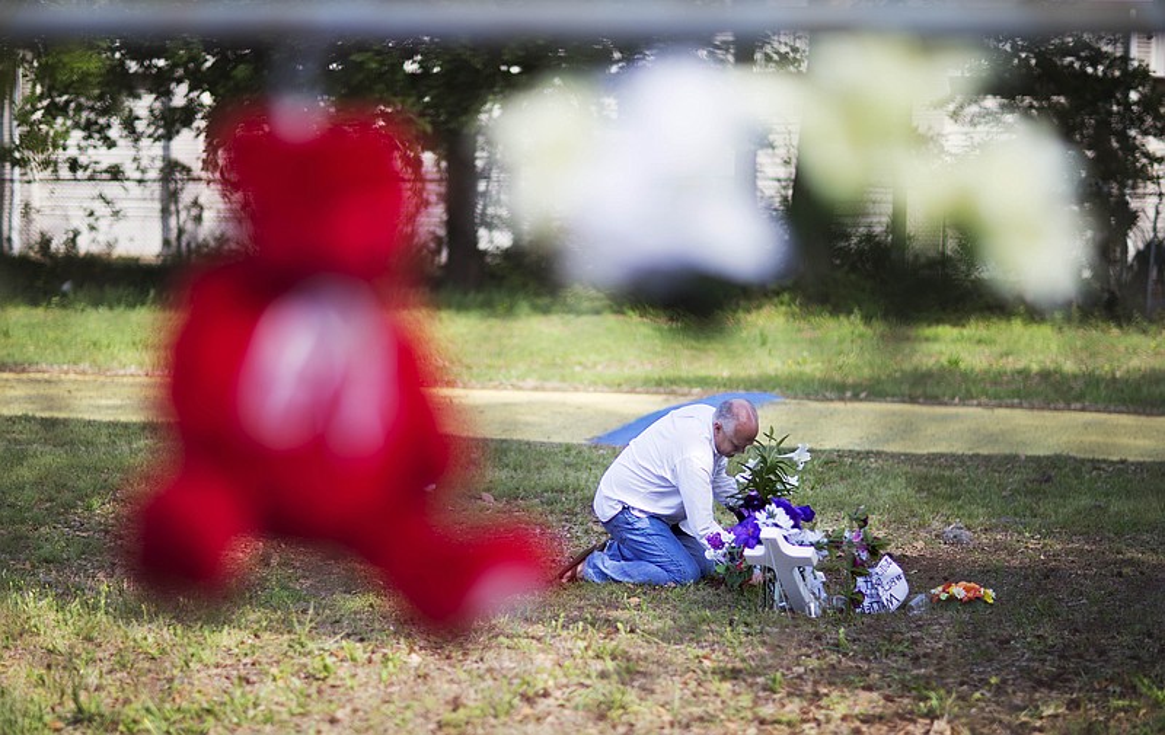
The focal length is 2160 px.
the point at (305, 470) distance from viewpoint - 117cm
